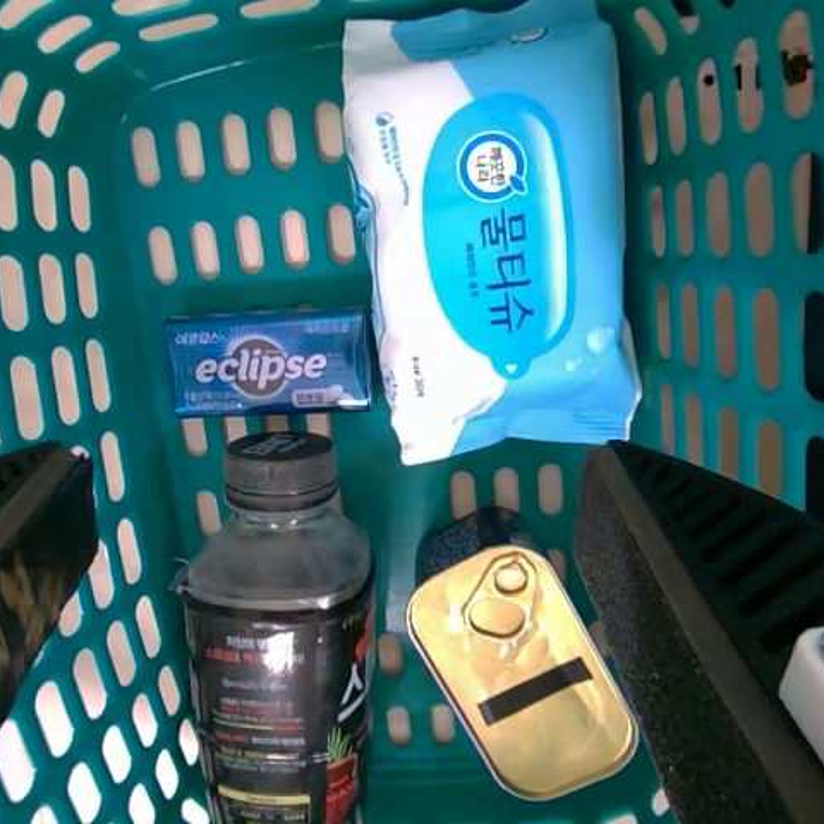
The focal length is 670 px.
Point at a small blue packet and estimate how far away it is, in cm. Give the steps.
Position in the image: (273, 361)
Endpoints: (170, 367), (369, 360)
Apparent size = √((369 − 170)² + (367 − 360)²) = 199 px
True size ≈ 7.5 cm
Distance = focal length × true size / apparent size = 670 × 7.5 / 199 = 25.3 cm
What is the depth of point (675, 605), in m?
0.08
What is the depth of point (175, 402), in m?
0.25
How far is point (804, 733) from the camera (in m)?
0.06
